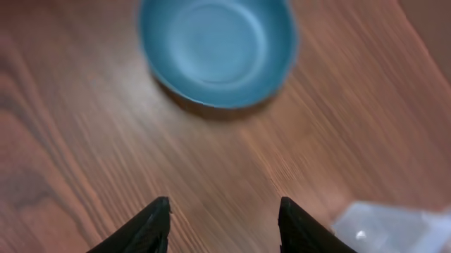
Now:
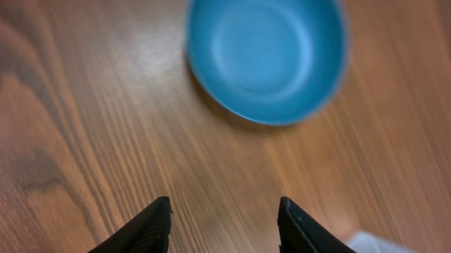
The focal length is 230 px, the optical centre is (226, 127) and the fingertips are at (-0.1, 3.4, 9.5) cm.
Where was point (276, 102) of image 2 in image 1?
[241, 87]
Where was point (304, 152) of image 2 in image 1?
[280, 132]
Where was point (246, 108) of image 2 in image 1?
[214, 97]
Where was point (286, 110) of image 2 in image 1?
[251, 93]
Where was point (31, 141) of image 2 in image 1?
[18, 161]
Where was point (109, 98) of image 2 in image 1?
[84, 111]
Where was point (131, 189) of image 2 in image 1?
[116, 191]
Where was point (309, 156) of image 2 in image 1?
[285, 134]
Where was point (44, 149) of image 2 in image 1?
[30, 166]
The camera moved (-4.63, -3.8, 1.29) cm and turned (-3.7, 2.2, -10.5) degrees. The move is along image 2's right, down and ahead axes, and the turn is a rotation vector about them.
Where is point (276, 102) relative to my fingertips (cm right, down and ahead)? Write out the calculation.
Match in image 1: (241, 87)
Lens distortion: small
With the camera's turn undone = (241, 87) rotated by (3.7, -2.2, 10.5) degrees = (241, 74)
Parallax in x = 241 - 276 = -35 px
Pixels from centre = 241 - 226 = 15 px
Depth = (focal length * move right - pixels from centre * move ahead) / parallax = (230 * (-4.63) - 15 * 1.29) / (-35) = (-1064.9 - 19.35) / (-35) = -1084.25 / (-35) = 31.0 cm
Right of the camera = (x - centre x) * depth / focal length = (276 - 226) * 31.0 / 230 = 6.7 cm
Down from the camera = (y - centre y) * depth / focal length = (102 - 127) * 31.0 / 230 = -3.4 cm
From the fingertips = (right, down, depth) - fingertips = (6.7, -3.4, 31.0) - (-0.1, 3.4, 9.5) = (6.8, -6.8, 21.5) cm
Is that point where the fingertips would close? no
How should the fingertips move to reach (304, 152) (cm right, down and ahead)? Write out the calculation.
Match in image 1: (280, 132)
Lens distortion: small
With the camera's turn undone = (280, 132) rotated by (3.7, -2.2, 10.5) degrees = (270, 126)
Parallax in x = 270 - 304 = -34 px
Pixels from centre = 270 - 226 = 44 px
Depth = (focal length * move right - pixels from centre * move ahead) / parallax = (230 * (-4.63) - 44 * 1.29) / (-34) = (-1064.9 - 56.76) / (-34) = -1121.66 / (-34) = 33.0 cm
Right of the camera ≈ 11.3 cm
Down from the camera ≈ 3.7 cm
From the fingertips = (right, down, depth) - fingertips = (11.3, 3.7, 33.0) - (-0.1, 3.4, 9.5) = (11.4, 0.3, 23.5) cm
Is that point where the fingertips would close? no
